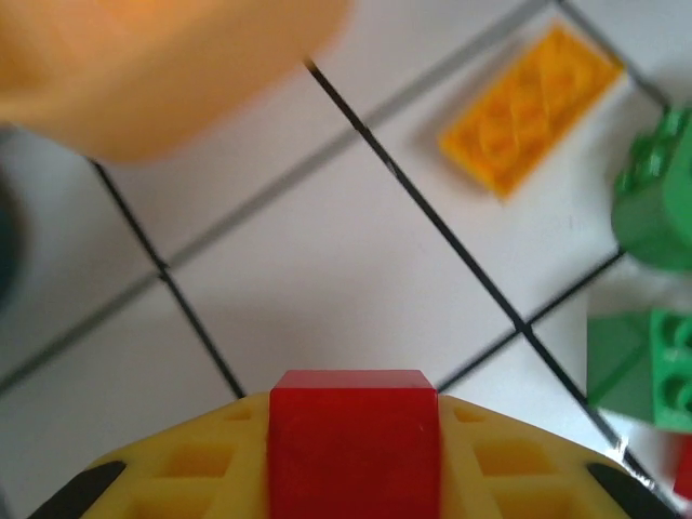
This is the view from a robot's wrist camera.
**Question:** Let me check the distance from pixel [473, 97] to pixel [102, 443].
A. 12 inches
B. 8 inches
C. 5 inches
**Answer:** B.

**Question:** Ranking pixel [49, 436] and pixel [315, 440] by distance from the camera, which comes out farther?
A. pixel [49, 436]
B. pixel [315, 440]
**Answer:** A.

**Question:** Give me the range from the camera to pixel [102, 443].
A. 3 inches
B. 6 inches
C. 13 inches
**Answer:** B.

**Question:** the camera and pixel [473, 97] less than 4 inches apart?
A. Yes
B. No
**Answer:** B.

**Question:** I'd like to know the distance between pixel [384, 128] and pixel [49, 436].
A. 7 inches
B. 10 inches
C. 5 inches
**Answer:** A.

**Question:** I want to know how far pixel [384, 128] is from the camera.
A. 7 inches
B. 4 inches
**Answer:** A.

